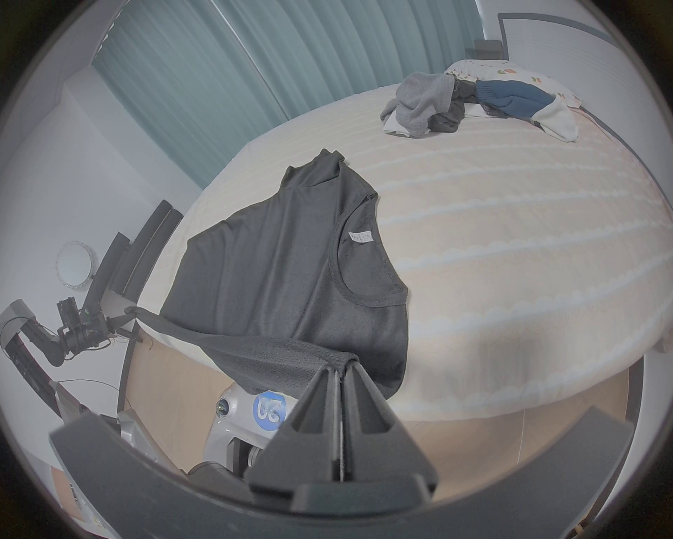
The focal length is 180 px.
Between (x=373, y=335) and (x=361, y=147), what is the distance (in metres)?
0.43

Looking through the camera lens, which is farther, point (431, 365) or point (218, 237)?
point (218, 237)

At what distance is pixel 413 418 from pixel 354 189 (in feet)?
1.09

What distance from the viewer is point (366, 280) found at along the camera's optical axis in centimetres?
21.1

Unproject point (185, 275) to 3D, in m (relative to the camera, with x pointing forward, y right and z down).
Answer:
(0.414, -0.421, 0.016)

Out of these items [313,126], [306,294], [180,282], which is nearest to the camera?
[306,294]

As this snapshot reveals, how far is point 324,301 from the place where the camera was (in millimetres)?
213

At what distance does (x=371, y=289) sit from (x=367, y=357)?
7.4 cm

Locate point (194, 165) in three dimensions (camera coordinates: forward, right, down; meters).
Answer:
(1.724, -1.801, -1.318)

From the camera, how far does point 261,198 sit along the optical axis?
0.45m

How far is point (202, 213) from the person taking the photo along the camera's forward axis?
65.4 cm

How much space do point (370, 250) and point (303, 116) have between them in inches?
48.66

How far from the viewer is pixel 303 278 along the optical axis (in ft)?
0.81

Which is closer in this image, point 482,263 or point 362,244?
point 482,263

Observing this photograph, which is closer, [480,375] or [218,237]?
[480,375]

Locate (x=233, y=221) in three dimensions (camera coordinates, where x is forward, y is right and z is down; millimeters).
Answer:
(424, -266, -125)

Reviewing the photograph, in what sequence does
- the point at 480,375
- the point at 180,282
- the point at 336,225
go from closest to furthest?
the point at 480,375 → the point at 336,225 → the point at 180,282

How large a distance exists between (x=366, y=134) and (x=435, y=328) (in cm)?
50.7

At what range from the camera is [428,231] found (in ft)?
0.71

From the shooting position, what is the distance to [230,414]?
340 mm

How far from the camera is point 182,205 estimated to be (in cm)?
187.4

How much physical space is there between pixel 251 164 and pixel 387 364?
0.93 meters

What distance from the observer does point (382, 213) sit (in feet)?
0.86
